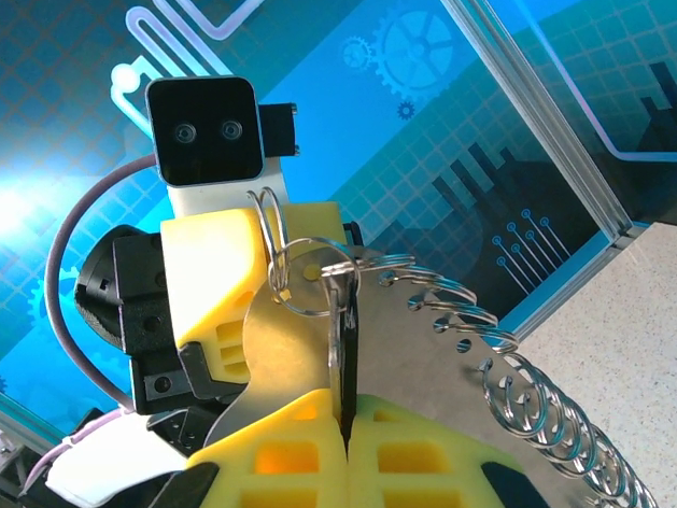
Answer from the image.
Measure how far the point at (251, 66) and the point at (658, 239) are from each other. [cm] Reply in plain English.
About 72.0 cm.
Checking: how far is the point at (290, 172) from the point at (597, 132) in cm? Reply in plain English.
Somewhere around 50.6 cm.
Could you estimate how much farther the point at (658, 239) is from the camera than the point at (301, 400) in cm? Reply in plain English.
Around 60.2 cm deeper.
Which is closer to the camera if you compare the point at (165, 283) and the point at (290, 172)? Reply in plain English.
The point at (165, 283), I think.
If I'm looking through this camera, how far away is the point at (251, 66) in cm? Reply in plain English.
About 66.1 cm.
Under 4 cm from the camera, the point at (466, 470)?
No.
